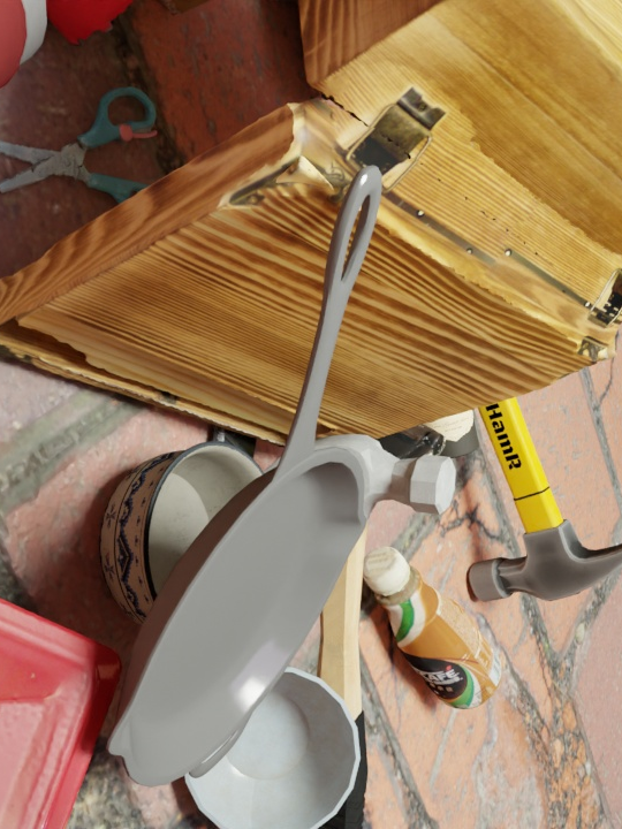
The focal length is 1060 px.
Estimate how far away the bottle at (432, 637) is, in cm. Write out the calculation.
Edge pixels: (367, 554), (489, 698)
Actual span ≈ 14.4 cm
Span in the image = √((489 − 367)² + (698 − 554)²) = 189 px
Distance = focal length × actual span ÷ span in the image = 1060 × 14.4 ÷ 189 = 80.8 cm
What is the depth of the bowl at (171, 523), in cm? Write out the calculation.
Edge pixels: (236, 447), (115, 600)
Actual span ≈ 11.3 cm
Span in the image = √((236 − 115)² + (600 − 447)²) = 195 px
Distance = focal length × actual span ÷ span in the image = 1060 × 11.3 ÷ 195 = 61.4 cm
